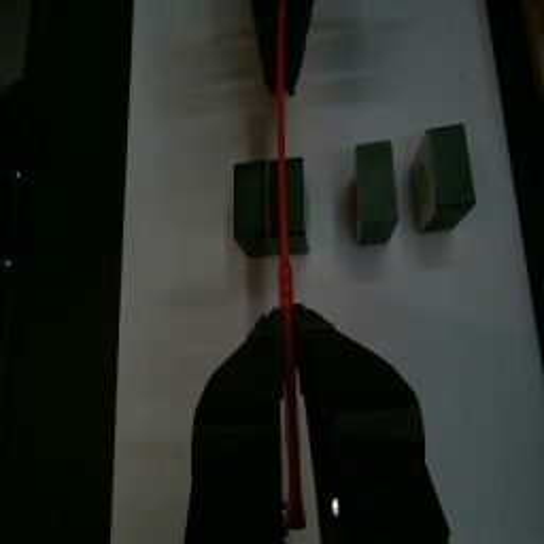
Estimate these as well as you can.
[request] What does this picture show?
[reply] Black gripper jaws hold a thin red strand above a white surface with three dark green blocks on it.
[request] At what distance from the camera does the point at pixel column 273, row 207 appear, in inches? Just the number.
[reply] 7.3
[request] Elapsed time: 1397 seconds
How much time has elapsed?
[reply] 1397 seconds have elapsed.
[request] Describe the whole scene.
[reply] The scene is dimly lit, with a white surface bordered by dark areas on both sides. Three dark green blocks sit on it, and a red strand runs down the view in front of the leftmost one. Black gripper jaws are at the bottom, and another dark pointed part is at the top.
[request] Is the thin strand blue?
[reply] No, it's red.
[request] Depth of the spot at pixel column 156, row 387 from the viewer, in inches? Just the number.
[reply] 8.7
